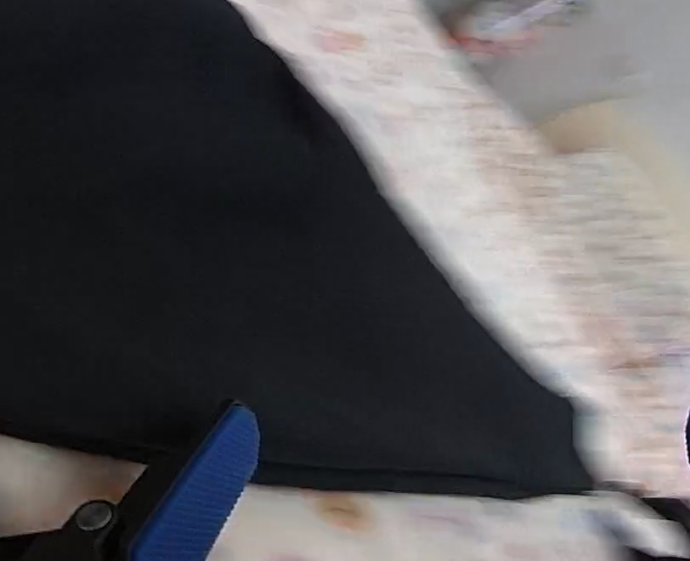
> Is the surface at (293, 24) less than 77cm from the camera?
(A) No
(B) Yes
B
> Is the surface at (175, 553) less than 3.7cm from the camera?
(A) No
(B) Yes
A
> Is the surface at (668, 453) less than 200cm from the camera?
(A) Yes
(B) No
A
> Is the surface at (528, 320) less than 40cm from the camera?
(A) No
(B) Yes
A
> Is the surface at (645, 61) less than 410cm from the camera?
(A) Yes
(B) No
A
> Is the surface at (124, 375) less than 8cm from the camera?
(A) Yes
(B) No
B
